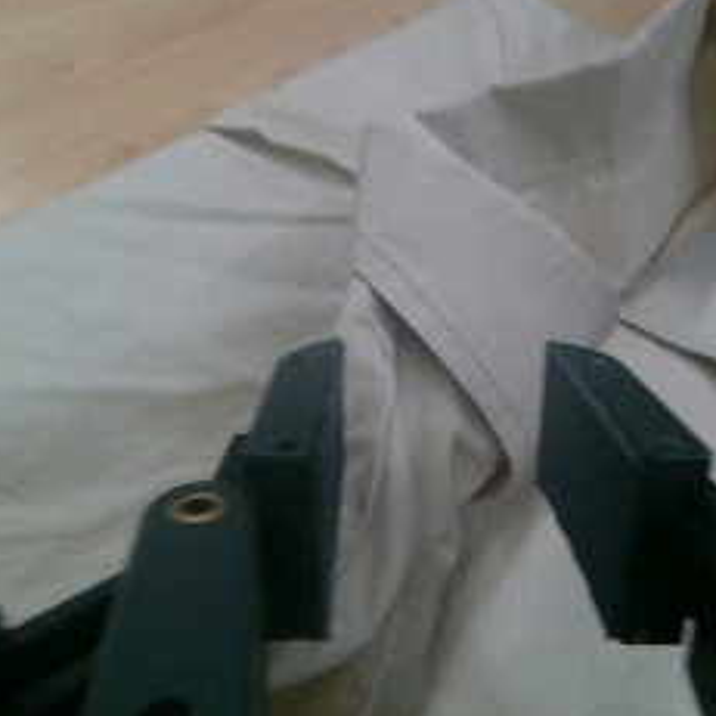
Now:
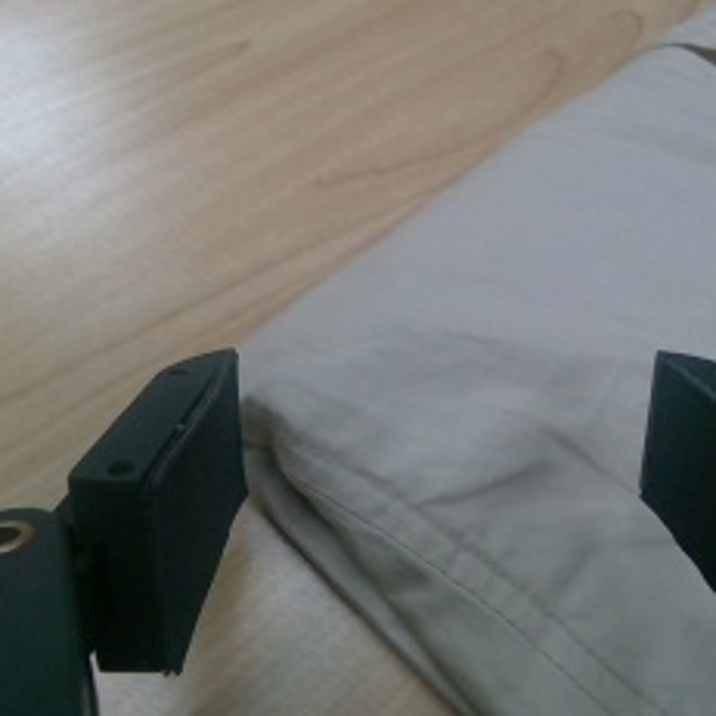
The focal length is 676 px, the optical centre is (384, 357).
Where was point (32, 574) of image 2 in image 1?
on the gripper
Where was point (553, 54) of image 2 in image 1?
[124, 144]
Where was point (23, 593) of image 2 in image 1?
on the gripper
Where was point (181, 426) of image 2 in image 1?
on the gripper
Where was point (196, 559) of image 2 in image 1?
on the gripper
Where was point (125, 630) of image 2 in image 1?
on the gripper
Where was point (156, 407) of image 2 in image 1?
on the gripper
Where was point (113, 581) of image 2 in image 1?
on the gripper
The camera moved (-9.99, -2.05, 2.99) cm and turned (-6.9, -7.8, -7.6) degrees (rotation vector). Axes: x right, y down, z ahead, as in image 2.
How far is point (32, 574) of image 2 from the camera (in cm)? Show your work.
Same point in image 1: it moves with the camera, so can't triangulate
Depth ≈ 5.7 cm
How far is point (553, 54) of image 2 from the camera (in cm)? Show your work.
Same point in image 1: (124, 144)
Lens distortion: small
With the camera's turn undone = (124, 144) rotated by (6.9, 7.8, 7.6) degrees = (251, 34)
Shift in x = 251 − 553 = -302 px
Pixels from centre = 251 − 384 = -133 px
Depth = (focal length × move right − pixels from centre × move ahead) / shift = (676 × (-9.99) − (-133) × 2.99) / (-302) = (-6753.24 − (-397.67)) / (-302) = -6355.57 / (-302) = 21.0 cm
